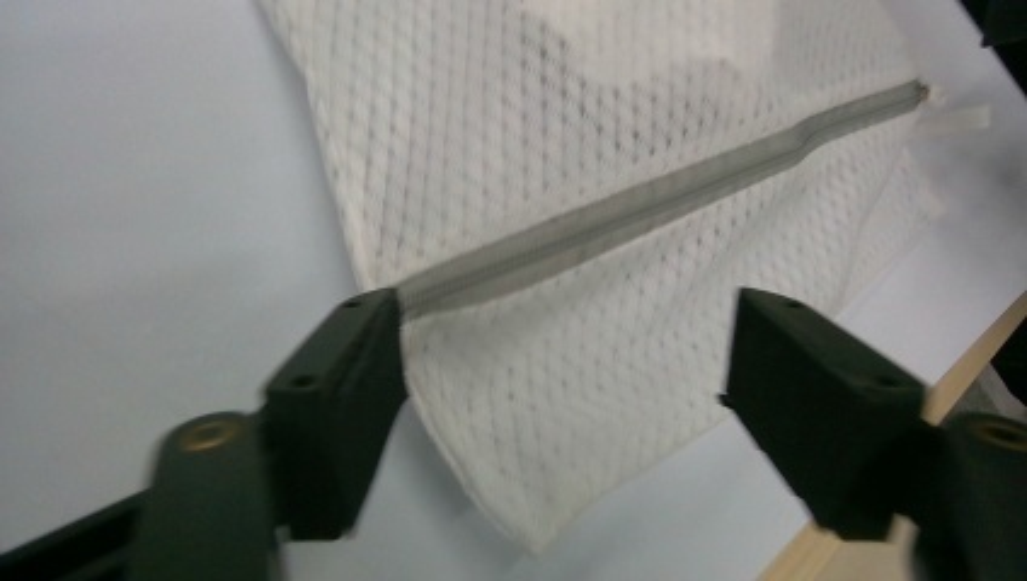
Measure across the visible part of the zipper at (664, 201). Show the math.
Physical size ~ 1.5 cm
Opposite edges: (655, 178), (671, 218)
Size in the image = sqrt((671 - 655)**2 + (218 - 178)**2) = 43 px
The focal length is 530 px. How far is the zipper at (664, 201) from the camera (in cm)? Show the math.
Depth = focal length * physical size / size in the image = 530 * 1.5 / 43 = 18.5 cm
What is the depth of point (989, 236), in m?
0.290
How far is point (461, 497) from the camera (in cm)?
14.6
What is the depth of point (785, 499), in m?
0.189
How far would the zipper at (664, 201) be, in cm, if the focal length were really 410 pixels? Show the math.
Depth = focal length * physical size / size in the image = 410 * 1.5 / 43 = 14.3 cm
